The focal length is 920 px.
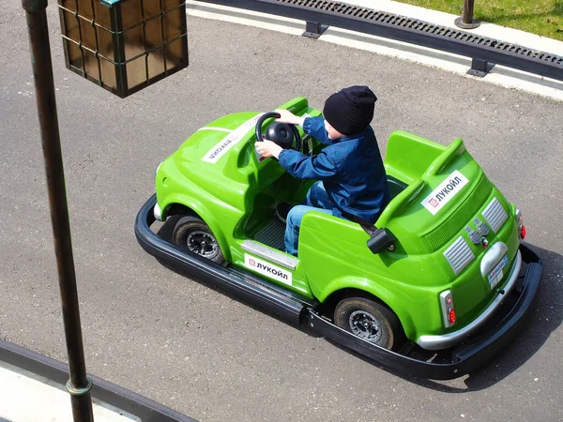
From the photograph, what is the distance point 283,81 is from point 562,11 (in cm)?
317

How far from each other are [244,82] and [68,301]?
462 centimetres

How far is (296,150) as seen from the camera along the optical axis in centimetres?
584

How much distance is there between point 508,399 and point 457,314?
65cm

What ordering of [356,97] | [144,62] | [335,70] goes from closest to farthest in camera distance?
[144,62], [356,97], [335,70]

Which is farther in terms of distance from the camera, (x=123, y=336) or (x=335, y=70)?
(x=335, y=70)

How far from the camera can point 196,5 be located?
31.9 ft

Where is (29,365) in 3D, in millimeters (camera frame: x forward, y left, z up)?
(5531, 1517, -929)

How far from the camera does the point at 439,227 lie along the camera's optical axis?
5.32 meters

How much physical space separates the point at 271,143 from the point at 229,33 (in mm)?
3914

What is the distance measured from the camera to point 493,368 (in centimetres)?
570

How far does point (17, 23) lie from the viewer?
31.1 feet

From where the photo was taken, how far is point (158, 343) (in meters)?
5.89

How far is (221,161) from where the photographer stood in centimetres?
596

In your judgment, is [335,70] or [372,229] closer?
[372,229]

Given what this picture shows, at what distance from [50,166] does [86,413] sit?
1.36m

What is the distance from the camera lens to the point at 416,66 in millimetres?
8672

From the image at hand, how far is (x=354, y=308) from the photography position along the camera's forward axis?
5.59m

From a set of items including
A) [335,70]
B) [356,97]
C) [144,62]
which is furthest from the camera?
[335,70]

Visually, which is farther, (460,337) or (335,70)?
(335,70)

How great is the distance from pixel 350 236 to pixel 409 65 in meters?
3.78

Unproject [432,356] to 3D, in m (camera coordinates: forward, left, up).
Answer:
(5.72, -0.94, -0.91)

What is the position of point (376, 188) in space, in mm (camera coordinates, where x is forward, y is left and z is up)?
(5496, -570, 138)
